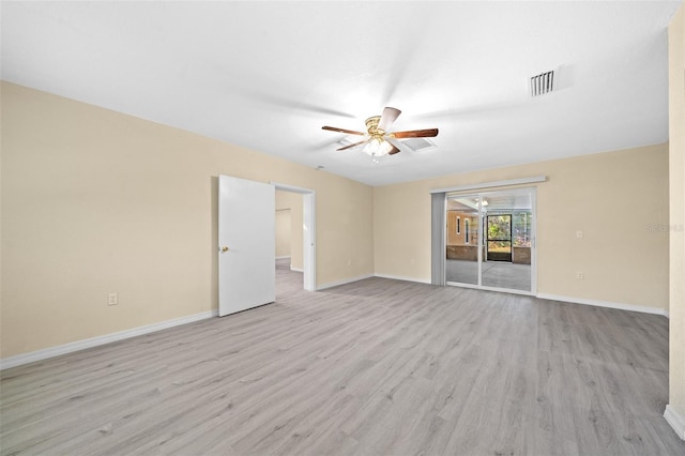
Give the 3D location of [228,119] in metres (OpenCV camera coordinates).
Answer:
(-1.36, -1.30, 2.86)

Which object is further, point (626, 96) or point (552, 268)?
point (552, 268)

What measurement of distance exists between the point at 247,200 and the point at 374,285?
3.34 m

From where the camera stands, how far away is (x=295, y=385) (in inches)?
75.2

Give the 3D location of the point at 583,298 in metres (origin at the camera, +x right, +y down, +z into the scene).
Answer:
(4.09, 1.19, 4.06)

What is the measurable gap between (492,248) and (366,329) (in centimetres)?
923

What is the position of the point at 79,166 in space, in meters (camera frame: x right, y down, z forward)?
(-2.72, -0.64, 2.47)

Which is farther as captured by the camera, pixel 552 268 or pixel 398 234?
pixel 398 234

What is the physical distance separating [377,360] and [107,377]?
2.33 meters

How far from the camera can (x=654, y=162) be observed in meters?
3.61

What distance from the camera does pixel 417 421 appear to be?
1.56 meters

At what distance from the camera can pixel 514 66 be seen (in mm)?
1906

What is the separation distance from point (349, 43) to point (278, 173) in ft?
9.53

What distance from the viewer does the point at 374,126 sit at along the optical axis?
2682 millimetres

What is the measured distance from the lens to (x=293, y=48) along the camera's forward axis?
1.73 metres

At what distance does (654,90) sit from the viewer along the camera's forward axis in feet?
7.36

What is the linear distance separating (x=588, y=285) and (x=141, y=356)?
250 inches

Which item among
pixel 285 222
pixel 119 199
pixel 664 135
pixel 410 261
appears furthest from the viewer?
pixel 285 222

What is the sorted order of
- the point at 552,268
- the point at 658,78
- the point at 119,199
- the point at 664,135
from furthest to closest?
the point at 552,268
the point at 664,135
the point at 119,199
the point at 658,78

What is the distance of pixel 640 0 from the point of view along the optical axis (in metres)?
1.38

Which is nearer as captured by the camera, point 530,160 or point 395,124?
point 395,124

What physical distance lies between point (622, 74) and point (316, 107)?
2.68m

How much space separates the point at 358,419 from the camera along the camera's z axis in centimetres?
157
